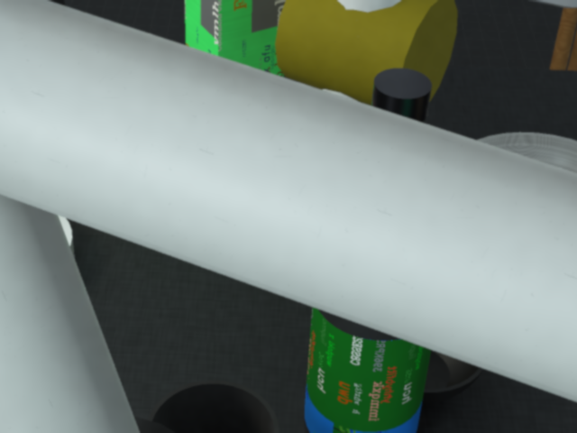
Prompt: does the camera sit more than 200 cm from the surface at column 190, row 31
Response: no

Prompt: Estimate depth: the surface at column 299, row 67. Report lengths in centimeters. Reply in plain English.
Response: From the viewpoint of this photo, the surface at column 299, row 67 is 91 cm away.

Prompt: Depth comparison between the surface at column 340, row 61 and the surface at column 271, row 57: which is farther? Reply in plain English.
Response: Checking the surface at column 340, row 61 against the surface at column 271, row 57, the farther from the camera turns out to be the surface at column 271, row 57.

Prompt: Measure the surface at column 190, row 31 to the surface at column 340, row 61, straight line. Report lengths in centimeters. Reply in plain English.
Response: distance from the surface at column 190, row 31 to the surface at column 340, row 61 is roughly 20 cm

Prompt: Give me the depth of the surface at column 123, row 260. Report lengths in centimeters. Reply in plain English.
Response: In this image, the depth of the surface at column 123, row 260 is roughly 89 cm.

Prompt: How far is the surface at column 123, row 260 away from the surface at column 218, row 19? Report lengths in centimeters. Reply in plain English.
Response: The estimated distance from the surface at column 218, row 19 to the surface at column 123, row 260 is 24 cm.

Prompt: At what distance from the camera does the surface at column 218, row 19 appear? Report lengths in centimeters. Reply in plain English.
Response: From the viewpoint of this photo, the surface at column 218, row 19 is 96 cm away.

